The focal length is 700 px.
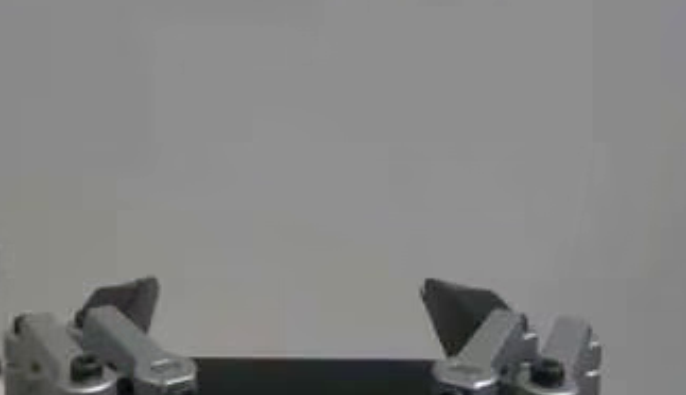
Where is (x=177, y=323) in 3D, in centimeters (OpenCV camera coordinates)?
(-14.3, 10.8, 59.7)

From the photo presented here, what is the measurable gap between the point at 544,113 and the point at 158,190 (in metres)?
0.310

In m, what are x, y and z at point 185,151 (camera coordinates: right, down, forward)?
(-0.131, -0.038, 0.565)

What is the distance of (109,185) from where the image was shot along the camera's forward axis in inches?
23.11

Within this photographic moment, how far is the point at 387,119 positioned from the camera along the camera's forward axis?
522 millimetres

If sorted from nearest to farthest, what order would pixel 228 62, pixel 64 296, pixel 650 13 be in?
pixel 650 13
pixel 228 62
pixel 64 296

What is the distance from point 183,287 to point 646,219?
1.170 feet

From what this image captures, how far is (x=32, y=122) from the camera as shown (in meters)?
0.593

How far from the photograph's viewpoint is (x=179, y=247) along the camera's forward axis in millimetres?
582

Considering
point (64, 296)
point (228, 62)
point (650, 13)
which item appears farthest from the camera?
point (64, 296)

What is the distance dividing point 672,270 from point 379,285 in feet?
0.659

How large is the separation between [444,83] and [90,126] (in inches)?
11.86

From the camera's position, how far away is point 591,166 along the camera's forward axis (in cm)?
50.1

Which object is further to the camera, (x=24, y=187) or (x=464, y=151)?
(x=24, y=187)

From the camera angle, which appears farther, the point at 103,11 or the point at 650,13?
the point at 103,11

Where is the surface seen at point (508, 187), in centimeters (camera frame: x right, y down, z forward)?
(11.6, -0.8, 51.5)

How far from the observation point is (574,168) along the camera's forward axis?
50.3 cm

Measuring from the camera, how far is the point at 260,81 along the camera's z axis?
539 mm

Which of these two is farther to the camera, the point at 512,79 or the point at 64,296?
the point at 64,296

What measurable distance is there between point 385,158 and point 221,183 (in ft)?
0.445

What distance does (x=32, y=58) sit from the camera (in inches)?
22.91

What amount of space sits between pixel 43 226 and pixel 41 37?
17.0 cm

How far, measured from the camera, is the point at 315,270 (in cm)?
55.9
